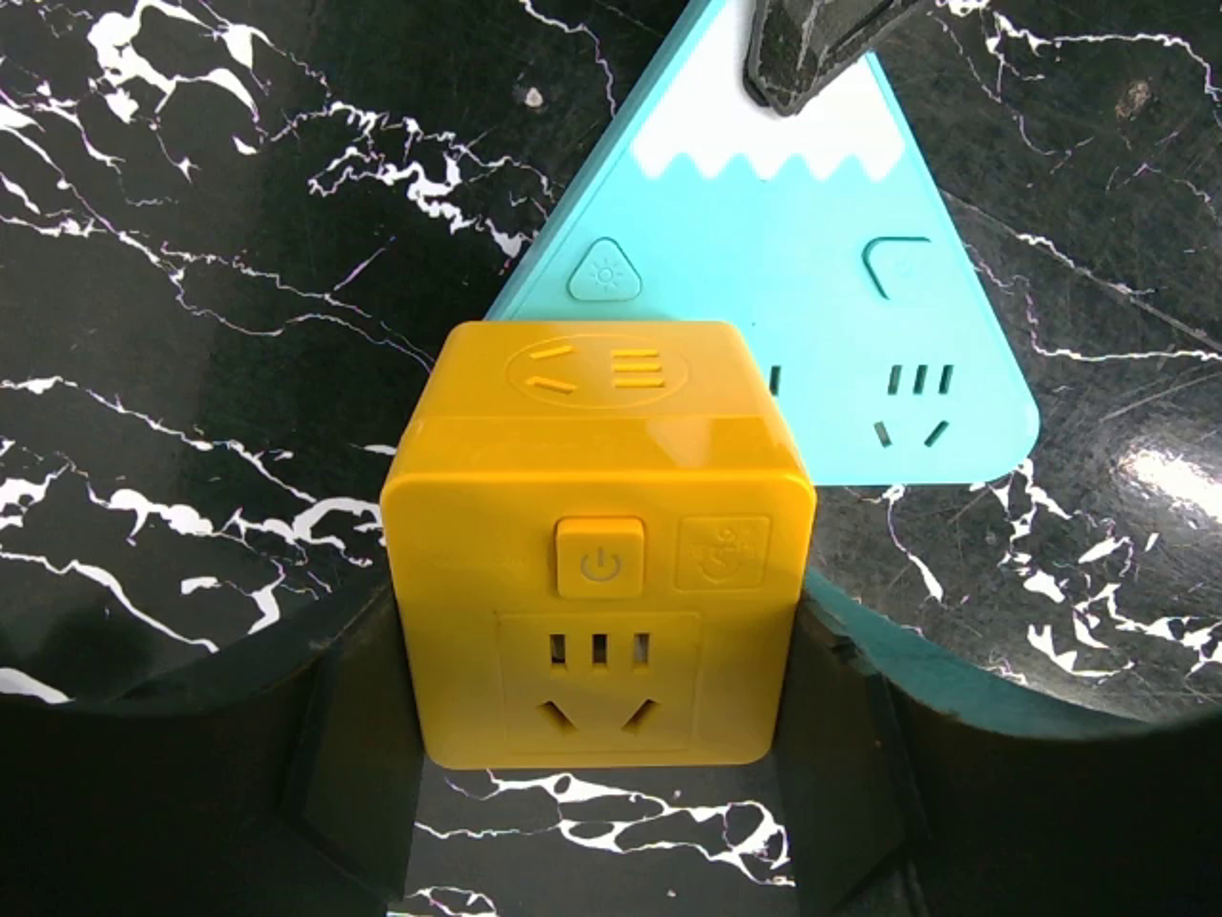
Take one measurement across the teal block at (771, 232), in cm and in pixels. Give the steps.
True size ≈ 10.8 cm
Edges: (598, 145), (1012, 353)
Size in the image = √((1012 - 598)² + (353 - 145)²) = 463 px
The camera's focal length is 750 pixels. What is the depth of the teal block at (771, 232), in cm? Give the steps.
Distance from the camera = focal length · true size / size in the image = 750 · 10.8 / 463 = 17.5 cm
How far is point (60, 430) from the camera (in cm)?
20.4
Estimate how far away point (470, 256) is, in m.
0.20
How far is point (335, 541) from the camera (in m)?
0.22
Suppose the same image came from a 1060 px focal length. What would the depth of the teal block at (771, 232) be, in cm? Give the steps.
Distance from the camera = focal length · true size / size in the image = 1060 · 10.8 / 463 = 24.7 cm
